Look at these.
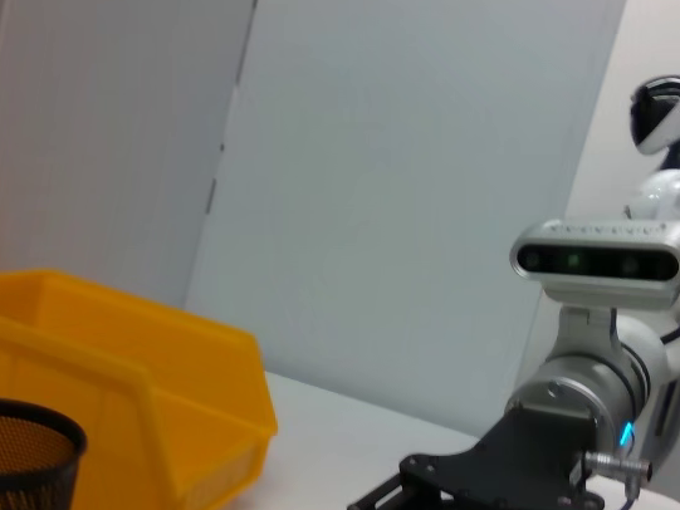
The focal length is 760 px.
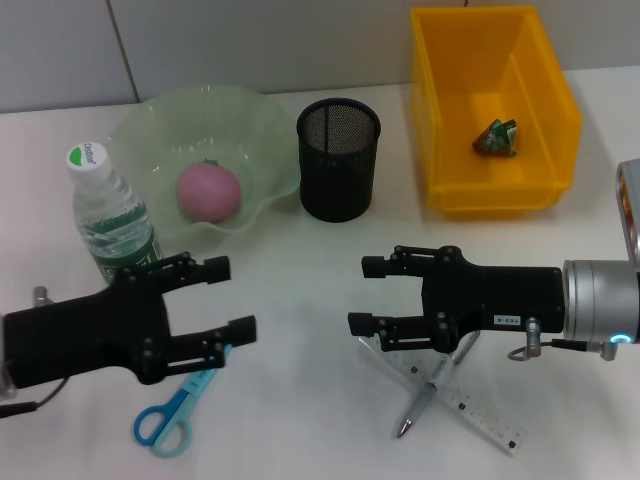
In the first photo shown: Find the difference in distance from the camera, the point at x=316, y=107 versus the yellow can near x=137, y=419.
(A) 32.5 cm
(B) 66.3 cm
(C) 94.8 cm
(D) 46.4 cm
D
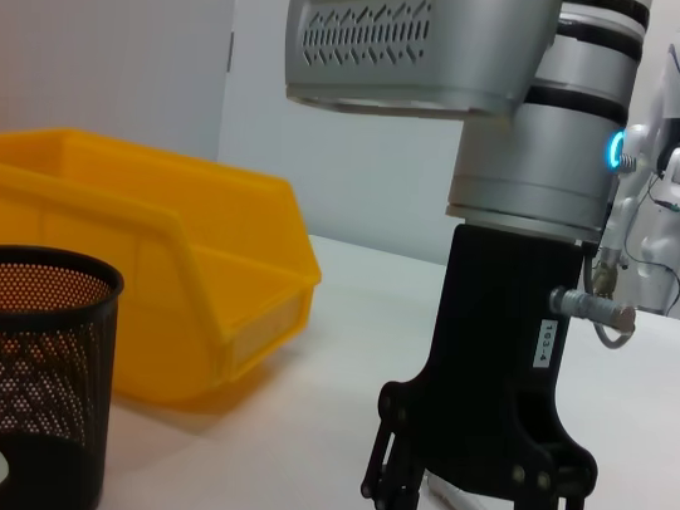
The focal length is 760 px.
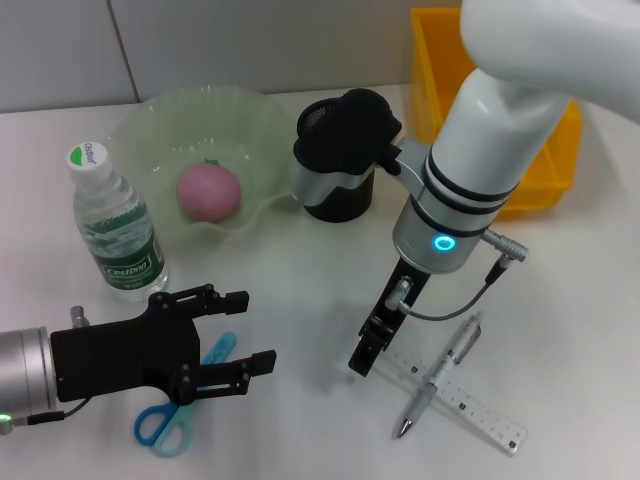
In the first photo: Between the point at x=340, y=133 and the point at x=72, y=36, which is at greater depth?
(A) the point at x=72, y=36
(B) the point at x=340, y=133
B
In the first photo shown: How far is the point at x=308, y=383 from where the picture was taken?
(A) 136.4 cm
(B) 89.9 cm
B
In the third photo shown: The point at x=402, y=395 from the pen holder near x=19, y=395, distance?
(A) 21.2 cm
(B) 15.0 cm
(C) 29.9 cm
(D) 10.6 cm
B
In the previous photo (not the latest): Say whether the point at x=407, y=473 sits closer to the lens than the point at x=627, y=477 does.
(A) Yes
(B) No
A
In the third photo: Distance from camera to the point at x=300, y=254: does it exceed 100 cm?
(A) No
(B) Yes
A
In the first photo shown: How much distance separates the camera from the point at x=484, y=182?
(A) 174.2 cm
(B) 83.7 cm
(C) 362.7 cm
B
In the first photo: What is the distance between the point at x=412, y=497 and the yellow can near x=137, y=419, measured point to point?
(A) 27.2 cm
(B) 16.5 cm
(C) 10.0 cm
B
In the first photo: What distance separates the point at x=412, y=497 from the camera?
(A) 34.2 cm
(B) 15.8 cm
A
